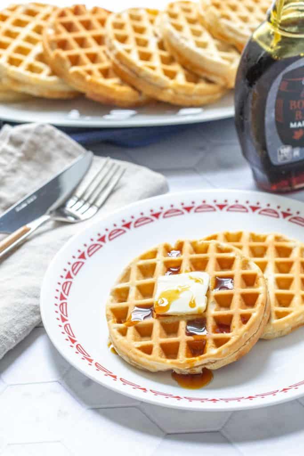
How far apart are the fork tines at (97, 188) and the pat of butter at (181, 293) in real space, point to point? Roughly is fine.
Approximately 19 centimeters
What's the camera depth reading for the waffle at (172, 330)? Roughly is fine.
Approximately 58 centimeters
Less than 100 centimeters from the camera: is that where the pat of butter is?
Yes
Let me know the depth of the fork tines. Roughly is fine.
Approximately 75 centimeters
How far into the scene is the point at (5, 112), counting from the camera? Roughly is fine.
Approximately 84 centimeters
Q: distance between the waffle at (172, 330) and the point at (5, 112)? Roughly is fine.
Approximately 34 centimeters
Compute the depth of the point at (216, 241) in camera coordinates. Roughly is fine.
Approximately 64 centimeters
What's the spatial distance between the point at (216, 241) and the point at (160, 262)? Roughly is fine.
Approximately 4 centimeters
